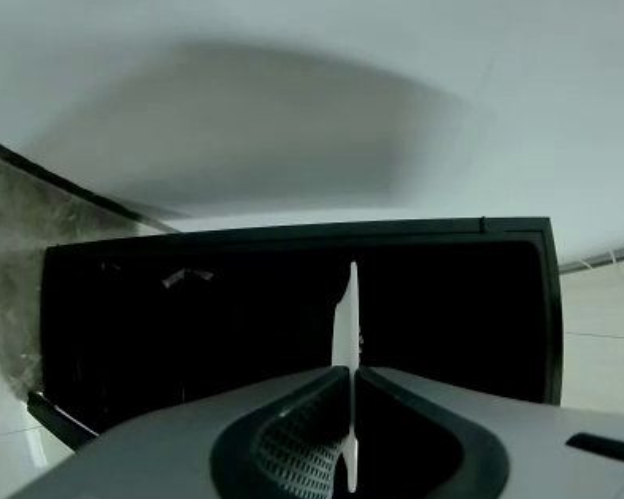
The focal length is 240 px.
please estimate depth for point (211, 70)
Report lengths in cm. Round it. Don't use digits. Answer: twenty-six centimetres
Tell me how far into the scene point (521, 229) sits, measured from the camera. Report lengths in cm. Round it. Don't use digits. Answer: twenty-seven centimetres
From where this photo was taken, how far away is point (364, 37), in cm? Round it. Don't use digits. Answer: twenty-two centimetres
What's the range from the camera to point (500, 218), in cm? Round it. Don't use digits. Answer: twenty-seven centimetres
How far away does point (493, 232) sit from the point where this was shot, in cm? Round it. Don't use digits. Answer: twenty-eight centimetres
Is distance camera to point (296, 86) smaller than 20 centimetres? Yes or no? Answer: no
I want to know how far point (539, 253) is from the camera. Report lengths in cm. Round it. Don't use digits. Answer: twenty-five centimetres
